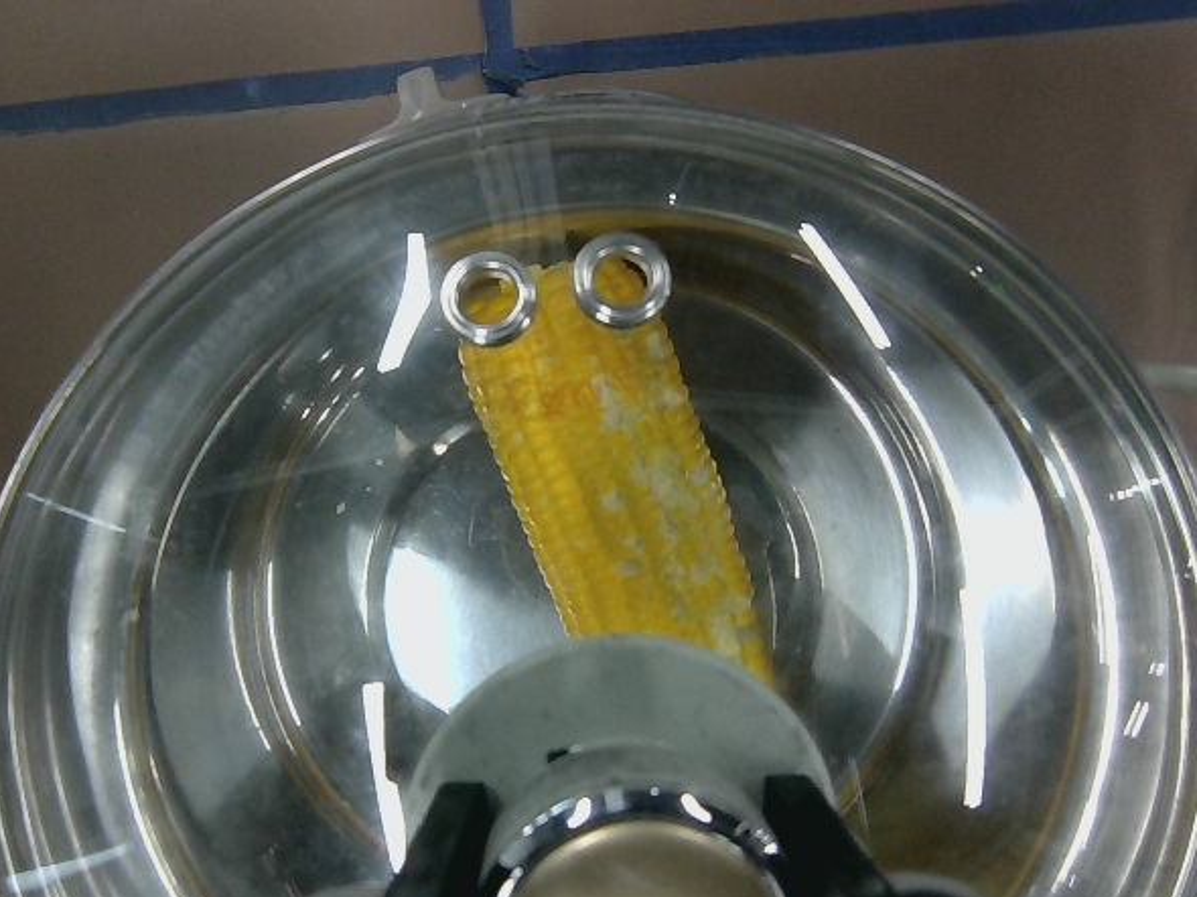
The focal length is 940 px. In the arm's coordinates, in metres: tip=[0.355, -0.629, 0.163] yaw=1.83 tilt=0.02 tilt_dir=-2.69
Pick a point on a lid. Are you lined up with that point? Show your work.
Lid: at (256, 563)
Where the gripper would land: (621, 826)
Gap right in the image ≈ -0.090 m
Gap up in the image ≈ 0.031 m
Image right, in the arm's axes = (cos(yaw), sin(yaw)) = (cos(1.83), sin(1.83)) = (-0.256, 0.967)
Image up, in the arm's axes = (-sin(yaw), cos(yaw)) = (-0.967, -0.256)
Move = gap right × image right + gap up × image up = -0.090 × (-0.256, 0.967) + 0.031 × (-0.967, -0.256) = (-0.007, -0.095) m
Goal = tip + move = (0.355, -0.629) + (-0.007, -0.095) = (0.348, -0.724) m
Length of the move = √((-0.007)² + (-0.095)²) = 0.095 m
Lined up (within 0.02 m)? 0.095 ≥ 0.02, so no
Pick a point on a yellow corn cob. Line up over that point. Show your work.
Yellow corn cob: at (585, 415)
Where the gripper would land: (621, 826)
Gap right in the image ≈ -0.002 m
Gap up in the image ≈ 0.069 m
Image right, in the arm's axes = (cos(yaw), sin(yaw)) = (cos(1.83), sin(1.83)) = (-0.256, 0.967)
Image up, in the arm's axes = (-sin(yaw), cos(yaw)) = (-0.967, -0.256)
Move = gap right × image right + gap up × image up = -0.002 × (-0.256, 0.967) + 0.069 × (-0.967, -0.256) = (-0.066, -0.020) m
Goal = tip + move = (0.355, -0.629) + (-0.066, -0.020) = (0.289, -0.649) m
Length of the move = √((-0.066)² + (-0.020)²) = 0.069 m
Lined up to begin with (within 0.02 m)? 0.069 ≥ 0.02, so no
